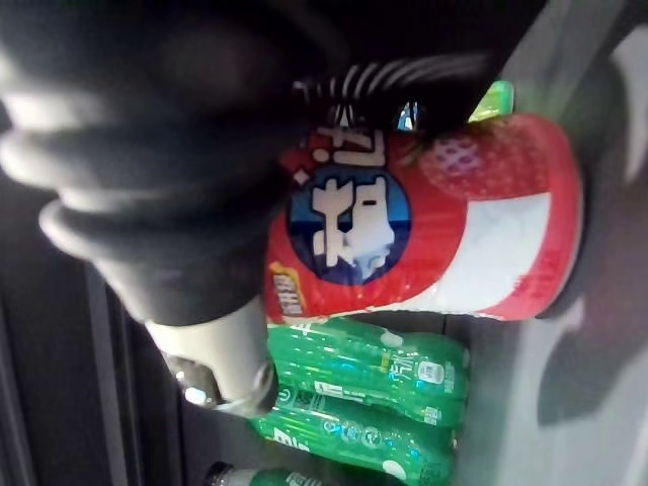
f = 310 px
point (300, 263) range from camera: 83 mm.
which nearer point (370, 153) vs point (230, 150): Point (230, 150).
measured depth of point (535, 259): 80 mm.
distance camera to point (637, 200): 66 mm.
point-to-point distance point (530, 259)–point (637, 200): 24 mm.
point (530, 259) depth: 80 mm.
